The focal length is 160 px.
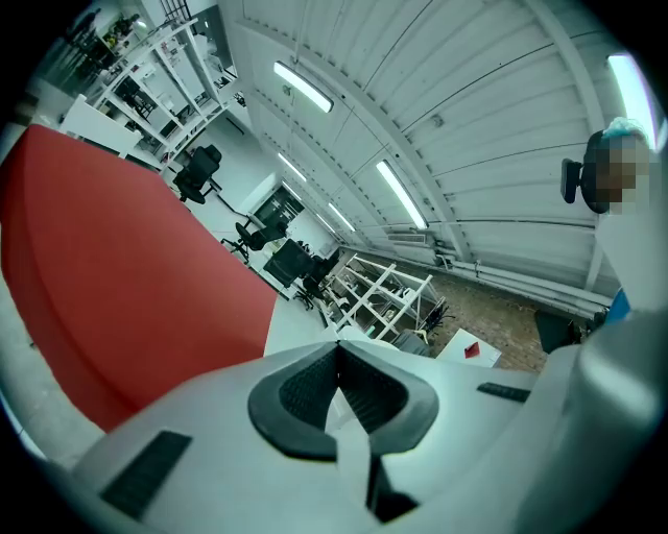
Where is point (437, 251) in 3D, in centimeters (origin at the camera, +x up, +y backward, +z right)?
(31.1, -270.2, 200.9)

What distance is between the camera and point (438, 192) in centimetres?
194.0

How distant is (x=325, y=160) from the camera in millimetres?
3128

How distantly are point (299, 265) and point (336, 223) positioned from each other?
9.232 feet

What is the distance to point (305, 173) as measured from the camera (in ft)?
13.957

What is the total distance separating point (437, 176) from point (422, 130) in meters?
0.674

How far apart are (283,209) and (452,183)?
3.993m

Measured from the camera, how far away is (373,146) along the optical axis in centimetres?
215.1

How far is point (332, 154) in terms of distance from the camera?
304.3 centimetres

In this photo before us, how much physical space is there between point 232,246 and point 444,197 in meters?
3.716

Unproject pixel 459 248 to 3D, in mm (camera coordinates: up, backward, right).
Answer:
(321, -2207, 2102)

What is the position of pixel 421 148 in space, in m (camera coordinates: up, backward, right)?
(1.607, -1.664, 1.185)

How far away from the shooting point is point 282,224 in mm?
3154

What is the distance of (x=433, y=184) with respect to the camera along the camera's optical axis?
189.7 cm

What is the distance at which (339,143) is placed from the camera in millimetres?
2593

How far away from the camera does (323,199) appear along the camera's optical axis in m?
4.509

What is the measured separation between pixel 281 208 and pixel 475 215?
439.4 cm

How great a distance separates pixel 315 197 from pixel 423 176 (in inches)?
128.10
